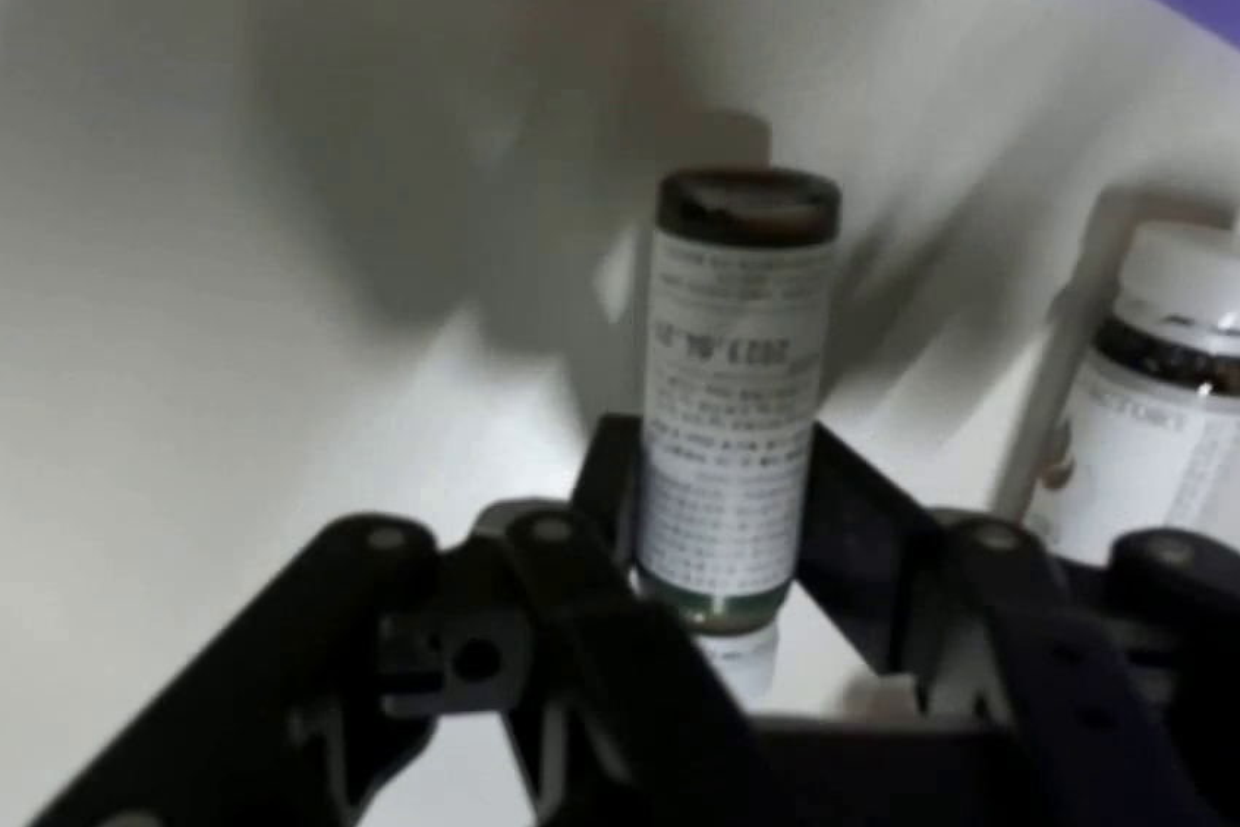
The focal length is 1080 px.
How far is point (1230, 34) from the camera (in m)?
0.15
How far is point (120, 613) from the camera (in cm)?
19.5
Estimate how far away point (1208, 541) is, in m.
0.12
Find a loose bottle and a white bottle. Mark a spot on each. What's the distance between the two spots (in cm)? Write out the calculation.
Loose bottle: pixel (1143, 455), depth ≈ 15.8 cm
White bottle: pixel (737, 373), depth ≈ 13.9 cm
Gap across the image ≈ 6.4 cm
Depth gap = 15.8 − 13.9 = 1.9 cm
Straight-line distance = √(gap across the image² + depth gap²) = √(6.4² + 1.9²) = 6.7 cm
